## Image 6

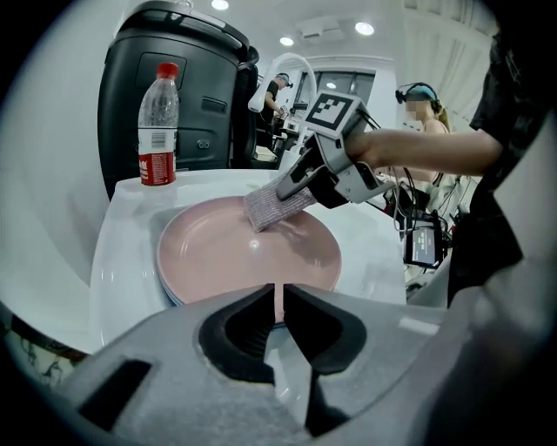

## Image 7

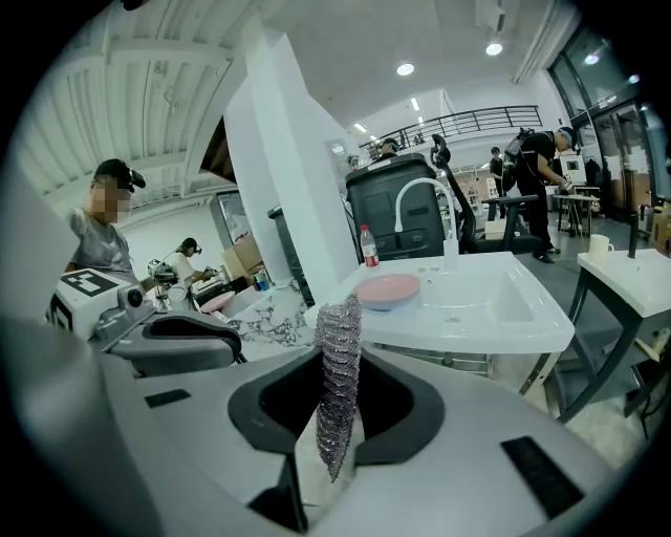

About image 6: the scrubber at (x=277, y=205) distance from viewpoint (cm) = 24.6
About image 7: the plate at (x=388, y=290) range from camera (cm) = 61.2
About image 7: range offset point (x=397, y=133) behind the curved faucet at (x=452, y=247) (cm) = 433.6
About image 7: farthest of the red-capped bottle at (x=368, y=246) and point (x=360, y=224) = point (x=360, y=224)
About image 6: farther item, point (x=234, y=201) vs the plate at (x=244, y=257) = point (x=234, y=201)
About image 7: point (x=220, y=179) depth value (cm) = 248.9
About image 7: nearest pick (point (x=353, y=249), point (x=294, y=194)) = point (x=294, y=194)
